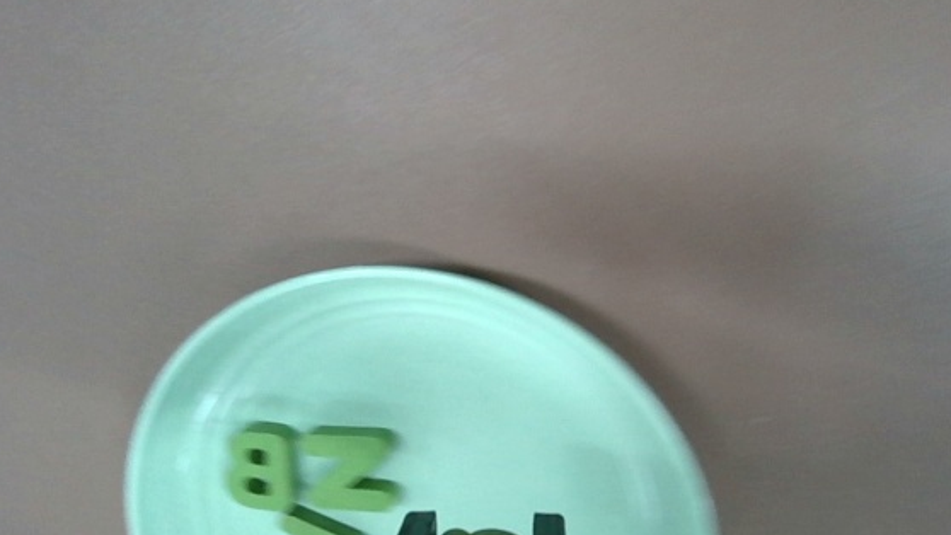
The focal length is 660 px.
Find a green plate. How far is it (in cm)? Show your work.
Pixel: (515, 419)
Endpoints: (131, 448), (685, 442)
Size in the image = sqrt((685 - 131)^2 + (448 - 442)^2) = 554 px
Actual size: about 18.1 cm
Depth = focal length * actual size / size in the image = 660 * 18.1 / 554 = 21.6 cm
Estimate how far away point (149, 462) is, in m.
0.225
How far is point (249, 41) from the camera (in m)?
0.205
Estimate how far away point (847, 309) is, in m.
0.205
